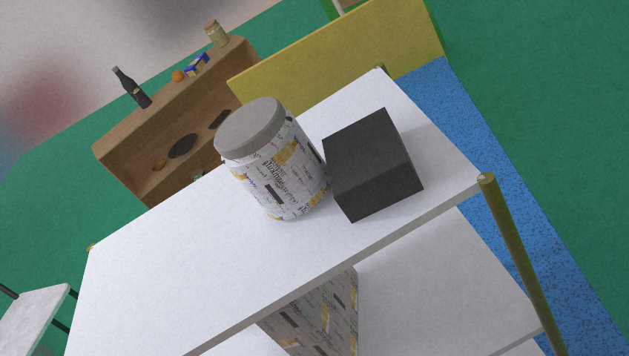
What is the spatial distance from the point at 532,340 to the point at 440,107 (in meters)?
0.756

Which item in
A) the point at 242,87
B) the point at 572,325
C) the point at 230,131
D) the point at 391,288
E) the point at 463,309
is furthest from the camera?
the point at 242,87

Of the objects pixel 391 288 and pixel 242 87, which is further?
pixel 242 87

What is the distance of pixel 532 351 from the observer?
807 mm

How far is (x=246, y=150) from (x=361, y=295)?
36.2 cm

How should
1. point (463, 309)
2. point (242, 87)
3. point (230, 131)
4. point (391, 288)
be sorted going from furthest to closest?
point (242, 87) → point (391, 288) → point (463, 309) → point (230, 131)

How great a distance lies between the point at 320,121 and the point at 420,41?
3.606 feet

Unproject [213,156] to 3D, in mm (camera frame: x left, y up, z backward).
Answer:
(563, 123, -2764)

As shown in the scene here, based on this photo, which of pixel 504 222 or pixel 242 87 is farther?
pixel 242 87

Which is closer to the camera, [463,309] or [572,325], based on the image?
[463,309]

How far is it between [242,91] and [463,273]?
1.192m

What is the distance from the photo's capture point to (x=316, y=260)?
0.467m

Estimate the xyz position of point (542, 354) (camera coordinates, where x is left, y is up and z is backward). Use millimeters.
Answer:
(-368, -284, -796)

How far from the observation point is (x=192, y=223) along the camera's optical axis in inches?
24.71

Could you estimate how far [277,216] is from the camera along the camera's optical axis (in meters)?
0.525

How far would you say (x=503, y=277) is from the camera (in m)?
0.642

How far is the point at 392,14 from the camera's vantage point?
1.560 metres

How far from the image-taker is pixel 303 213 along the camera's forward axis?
1.702 ft

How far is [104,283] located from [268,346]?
26.6 centimetres

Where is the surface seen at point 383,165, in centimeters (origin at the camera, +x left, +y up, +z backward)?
(-6.3, 1.1, -45.0)

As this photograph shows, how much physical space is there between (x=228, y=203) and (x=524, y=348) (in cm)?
55.6

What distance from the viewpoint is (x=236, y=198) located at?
616 millimetres

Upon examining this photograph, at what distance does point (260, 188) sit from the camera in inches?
19.56
